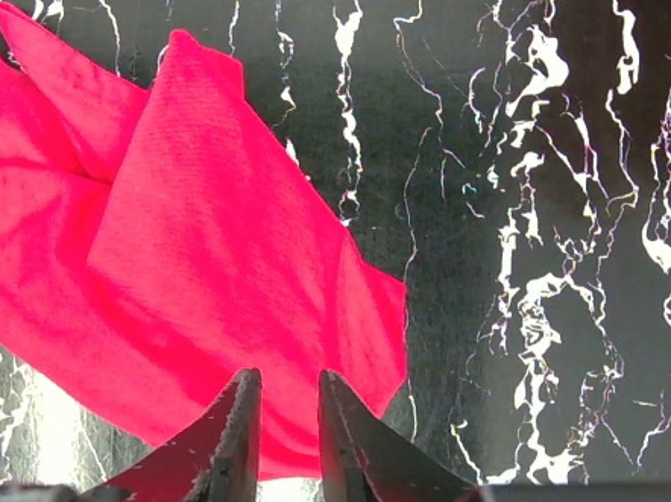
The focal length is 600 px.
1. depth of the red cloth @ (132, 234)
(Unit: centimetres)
31.6
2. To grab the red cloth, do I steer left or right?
left
